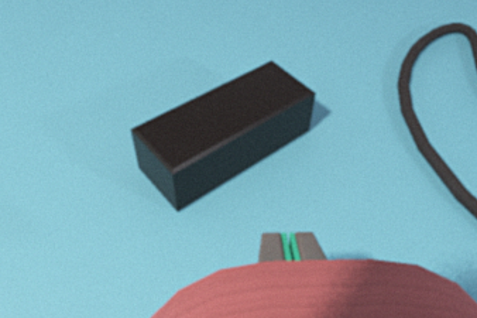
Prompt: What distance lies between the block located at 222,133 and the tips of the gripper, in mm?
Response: About 84 mm straight-line.

